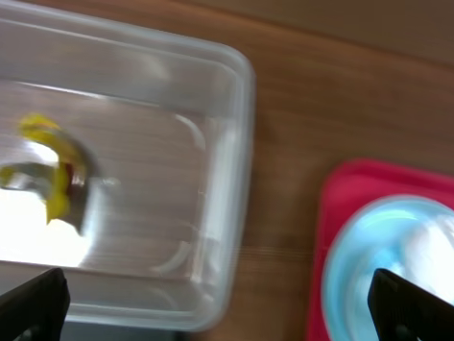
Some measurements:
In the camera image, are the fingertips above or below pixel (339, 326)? above
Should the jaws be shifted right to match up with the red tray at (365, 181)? yes
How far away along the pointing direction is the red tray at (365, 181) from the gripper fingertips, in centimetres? around 21.1cm
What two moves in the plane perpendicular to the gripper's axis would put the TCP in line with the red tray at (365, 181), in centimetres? right: 14.7cm / down: 7.4cm
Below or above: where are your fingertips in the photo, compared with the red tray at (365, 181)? below
